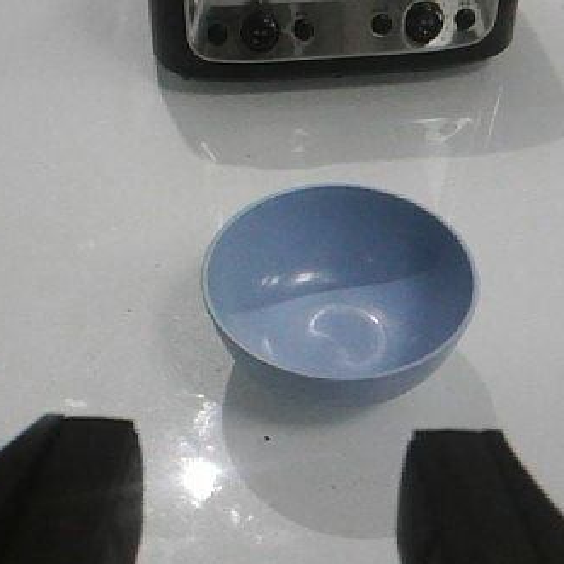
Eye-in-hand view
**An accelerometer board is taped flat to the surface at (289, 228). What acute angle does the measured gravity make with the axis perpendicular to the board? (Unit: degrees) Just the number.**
64

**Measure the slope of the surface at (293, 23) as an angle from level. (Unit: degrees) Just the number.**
68

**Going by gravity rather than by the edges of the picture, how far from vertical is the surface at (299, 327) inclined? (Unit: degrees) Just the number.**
87

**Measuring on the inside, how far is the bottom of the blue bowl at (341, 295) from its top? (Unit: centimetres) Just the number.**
5

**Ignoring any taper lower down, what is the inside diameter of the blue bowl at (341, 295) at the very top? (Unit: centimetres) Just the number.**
13

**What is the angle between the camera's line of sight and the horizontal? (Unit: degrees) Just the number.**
46

